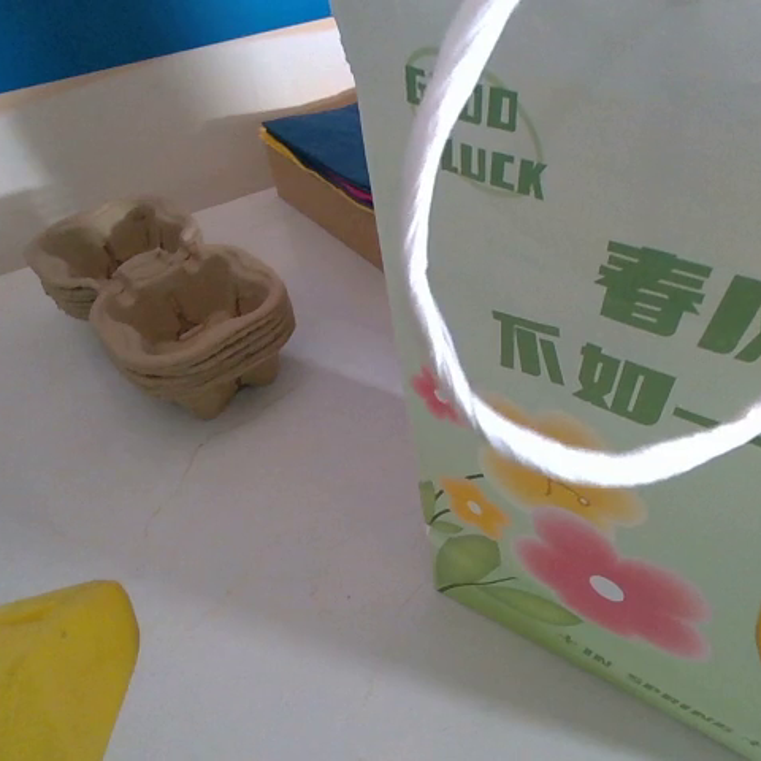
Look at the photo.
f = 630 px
**Question:** To get the tool pointing straight at the bag seen at x=688, y=191, which way do I go and by how much, in centimetres?
**Answer:** 4.0 to the right, then 5.6 up

**Question:** Tell me the along-axis distance from the gripper's tips to the bag seen at x=688, y=191. I need it in centimetres.
**Answer:** 3.5

